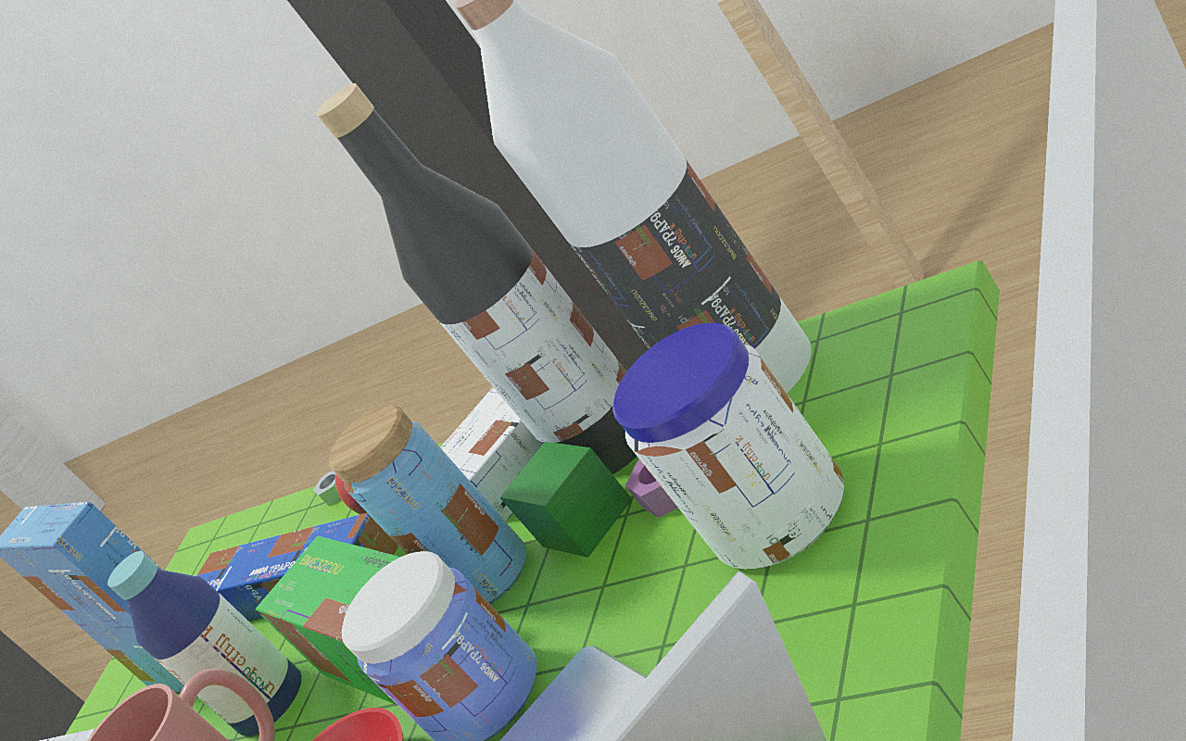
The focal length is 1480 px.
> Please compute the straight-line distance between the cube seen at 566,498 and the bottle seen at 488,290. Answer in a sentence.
A string stretched from the cube seen at 566,498 to the bottle seen at 488,290 would measure 0.5 ft.
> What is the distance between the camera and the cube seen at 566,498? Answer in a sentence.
The cube seen at 566,498 lies at roughly 3.0 ft from the camera.
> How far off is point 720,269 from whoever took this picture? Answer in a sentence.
The z-distance from the camera to point 720,269 is 3.0 ft.
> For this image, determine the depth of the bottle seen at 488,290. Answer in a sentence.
The z-distance from the camera to the bottle seen at 488,290 is 3.0 ft.
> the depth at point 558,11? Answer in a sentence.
The distance from the camera to point 558,11 is 10.9 ft.
